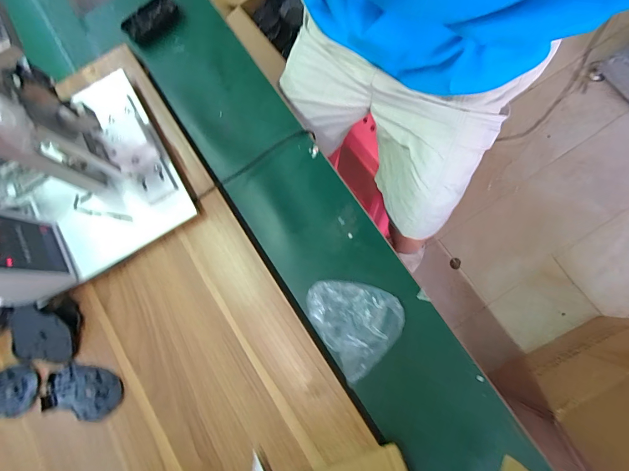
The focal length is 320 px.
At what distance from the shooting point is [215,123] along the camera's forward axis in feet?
1.85

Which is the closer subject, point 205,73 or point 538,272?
point 205,73

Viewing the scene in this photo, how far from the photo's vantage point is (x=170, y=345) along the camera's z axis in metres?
0.47

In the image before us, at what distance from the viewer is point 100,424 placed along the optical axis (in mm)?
459

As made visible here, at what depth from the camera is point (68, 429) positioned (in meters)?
0.46

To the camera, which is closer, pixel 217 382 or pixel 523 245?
pixel 217 382

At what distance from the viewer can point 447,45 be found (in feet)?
1.36

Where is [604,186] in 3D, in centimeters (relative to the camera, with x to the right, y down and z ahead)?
(113.4, -19.2, 124.1)

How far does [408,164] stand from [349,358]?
0.38 metres

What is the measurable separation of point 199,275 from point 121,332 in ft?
0.46

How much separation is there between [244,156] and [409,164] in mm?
311

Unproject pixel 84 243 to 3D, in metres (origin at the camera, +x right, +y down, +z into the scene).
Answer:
(-0.367, 0.012, 0.505)

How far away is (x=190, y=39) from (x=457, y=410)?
783 millimetres

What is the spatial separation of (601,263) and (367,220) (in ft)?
3.89

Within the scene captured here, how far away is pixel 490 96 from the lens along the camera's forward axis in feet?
1.58

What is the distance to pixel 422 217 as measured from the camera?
2.035ft

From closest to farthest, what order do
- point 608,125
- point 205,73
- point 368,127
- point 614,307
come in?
1. point 205,73
2. point 368,127
3. point 614,307
4. point 608,125

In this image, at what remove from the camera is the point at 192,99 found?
57.7 cm

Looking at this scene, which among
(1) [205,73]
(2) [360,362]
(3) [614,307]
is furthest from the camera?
(3) [614,307]

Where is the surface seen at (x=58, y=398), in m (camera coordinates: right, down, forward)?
(-0.373, 0.237, 0.461)

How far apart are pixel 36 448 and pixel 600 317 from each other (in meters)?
1.51

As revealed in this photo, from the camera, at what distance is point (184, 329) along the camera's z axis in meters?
0.48

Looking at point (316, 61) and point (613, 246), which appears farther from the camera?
point (613, 246)
